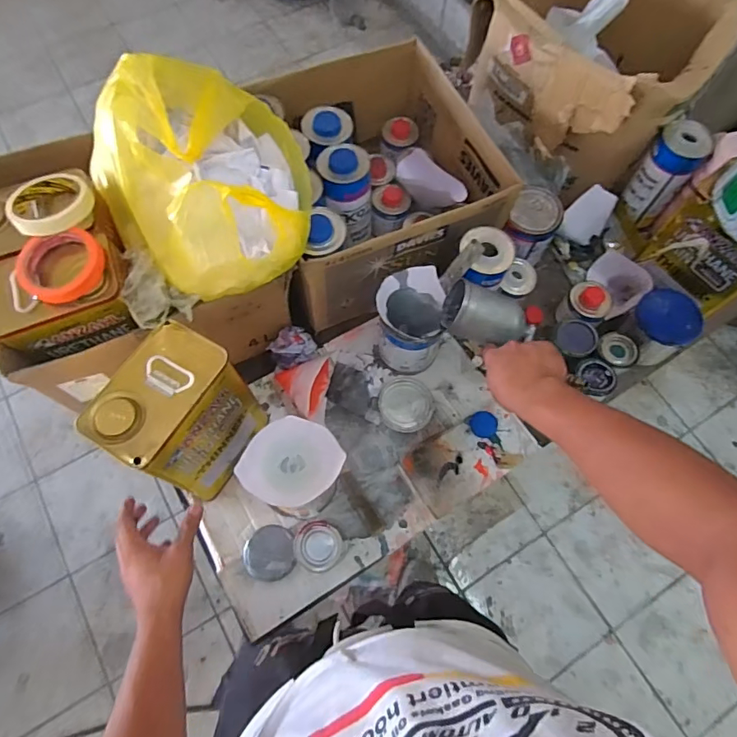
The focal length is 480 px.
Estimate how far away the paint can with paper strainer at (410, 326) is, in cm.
79.6
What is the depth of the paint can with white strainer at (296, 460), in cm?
69.0
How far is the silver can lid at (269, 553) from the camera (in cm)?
72.0
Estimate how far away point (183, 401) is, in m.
0.598
